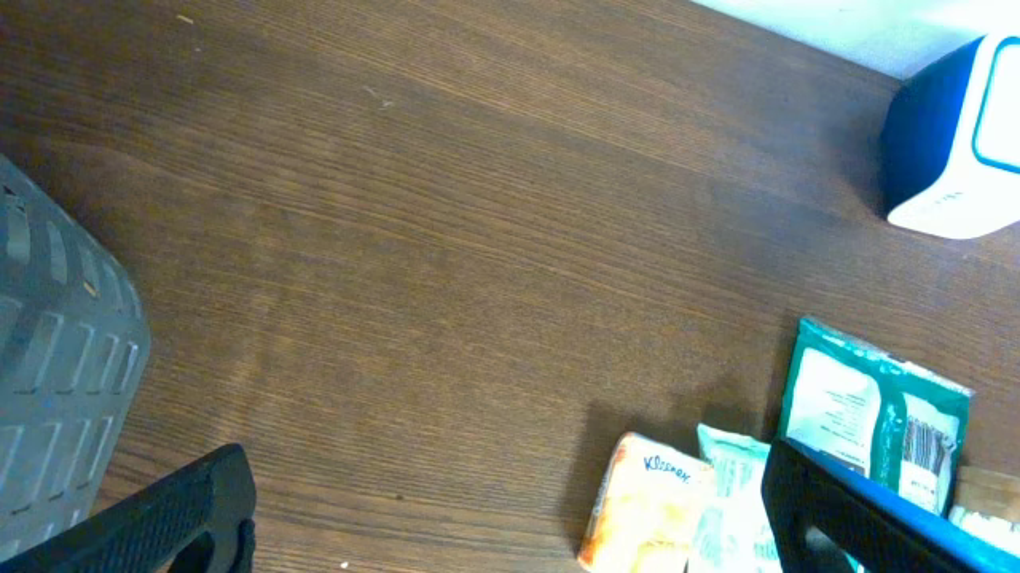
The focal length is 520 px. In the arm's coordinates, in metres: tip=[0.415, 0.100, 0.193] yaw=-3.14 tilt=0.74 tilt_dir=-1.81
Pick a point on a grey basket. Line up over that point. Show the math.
Grey basket: at (75, 339)
Where the gripper would land: (430, 440)
Offset right in the picture ≈ -0.136 m
Offset up in the picture ≈ 0.037 m
Picture right, in the arm's axes = (cos(yaw), sin(yaw)) = (cos(-3.14), sin(-3.14)) = (-1.000, -0.002)
Picture up, in the arm's axes = (-sin(yaw), cos(yaw)) = (0.002, -1.000)
Move = offset right · picture right + offset up · picture up = -0.136 · (-1.000, -0.002) + 0.037 · (0.002, -1.000) = (0.136, -0.037) m
New position = tip + move = (0.415, 0.100) + (0.136, -0.037) = (0.551, 0.063) m
Distance to move = √(0.136² + (-0.037)²) = 0.141 m
Lined up already (within 0.02 m)? 0.141 ≥ 0.02, so no
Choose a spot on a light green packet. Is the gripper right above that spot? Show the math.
Light green packet: at (872, 411)
Where the gripper would land: (430, 440)
Offset right in the picture ≈ 0.290 m
Offset up in the picture ≈ 0.020 m
Picture right, in the arm's axes = (cos(yaw), sin(yaw)) = (cos(-3.14), sin(-3.14)) = (-1.000, -0.002)
Picture up, in the arm's axes = (-sin(yaw), cos(yaw)) = (0.002, -1.000)
Move = offset right · picture right + offset up · picture up = 0.290 · (-1.000, -0.002) + 0.020 · (0.002, -1.000) = (-0.290, -0.021) m
New position = tip + move = (0.415, 0.100) + (-0.290, -0.021) = (0.125, 0.079) m
Distance to move = √((-0.290)² + (-0.021)²) = 0.291 m
Lined up (within 0.02 m)? 0.291 ≥ 0.02, so no
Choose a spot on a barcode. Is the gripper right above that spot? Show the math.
Barcode: at (929, 444)
Where the gripper would land: (430, 440)
Offset right in the picture ≈ 0.329 m
Offset up in the picture ≈ -0.003 m
Picture right, in the arm's axes = (cos(yaw), sin(yaw)) = (cos(-3.14), sin(-3.14)) = (-1.000, -0.002)
Picture up, in the arm's axes = (-sin(yaw), cos(yaw)) = (0.002, -1.000)
Move = offset right · picture right + offset up · picture up = 0.329 · (-1.000, -0.002) + (-0.003) · (0.002, -1.000) = (-0.329, 0.002) m
New position = tip + move = (0.415, 0.100) + (-0.329, 0.002) = (0.086, 0.102) m
Distance to move = √((-0.329)² + 0.002²) = 0.329 m
Lined up (within 0.02 m)? 0.329 ≥ 0.02, so no
